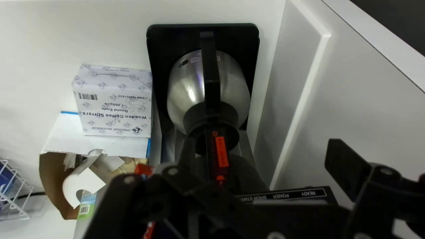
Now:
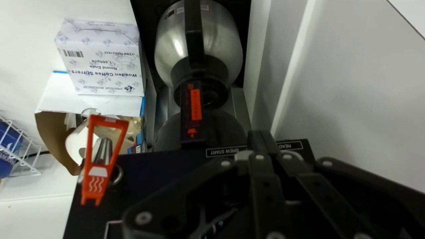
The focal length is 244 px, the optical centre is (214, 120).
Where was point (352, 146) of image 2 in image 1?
hidden
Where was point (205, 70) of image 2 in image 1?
[219, 115]
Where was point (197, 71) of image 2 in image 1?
[211, 117]
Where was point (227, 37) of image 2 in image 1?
[238, 85]
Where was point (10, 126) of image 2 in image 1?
[5, 166]
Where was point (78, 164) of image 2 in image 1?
[73, 207]
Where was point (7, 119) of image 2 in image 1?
[3, 158]
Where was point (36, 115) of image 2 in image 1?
[40, 155]
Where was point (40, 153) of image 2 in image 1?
[31, 195]
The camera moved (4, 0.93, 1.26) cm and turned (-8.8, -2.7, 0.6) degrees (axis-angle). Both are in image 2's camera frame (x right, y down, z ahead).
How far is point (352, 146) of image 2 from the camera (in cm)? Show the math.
Match in image 1: hidden, so can't triangulate
Depth ≈ 28.3 cm
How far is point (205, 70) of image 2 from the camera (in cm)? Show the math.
Match in image 1: (219, 115)
Lens distortion: small
With the camera's turn undone = (219, 115) rotated by (8.8, 2.7, -0.6) degrees = (230, 77)
Shift in x = 230 − 205 = 25 px
Pixels from centre = 230 − 214 = 16 px
Depth = (focal length × move right − pixels from centre × move ahead) / shift = (244 × 4 − 16 × 1.26) / 25 = (976 − 20.16) / 25 = 955.84 / 25 = 38.2 cm
